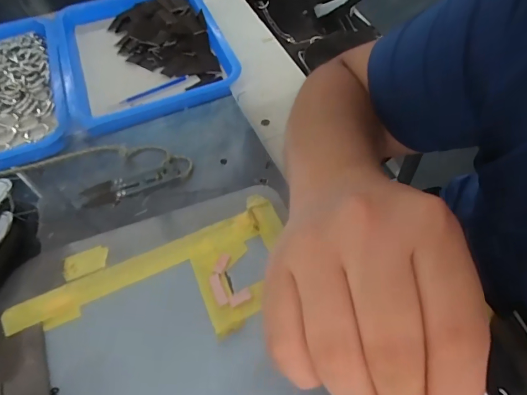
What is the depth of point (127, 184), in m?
0.414
